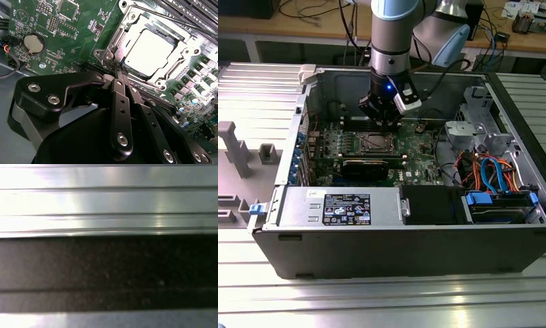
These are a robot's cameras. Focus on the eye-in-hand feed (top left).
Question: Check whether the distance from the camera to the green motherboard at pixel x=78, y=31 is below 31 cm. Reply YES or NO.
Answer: YES

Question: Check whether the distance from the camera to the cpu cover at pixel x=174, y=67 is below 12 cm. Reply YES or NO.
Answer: NO

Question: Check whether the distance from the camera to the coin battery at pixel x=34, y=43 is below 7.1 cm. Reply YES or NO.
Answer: NO

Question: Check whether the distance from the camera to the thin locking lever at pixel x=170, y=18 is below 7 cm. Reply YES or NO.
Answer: NO

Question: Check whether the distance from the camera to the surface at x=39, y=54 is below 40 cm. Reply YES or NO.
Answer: YES

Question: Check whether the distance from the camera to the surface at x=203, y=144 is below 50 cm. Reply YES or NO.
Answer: YES

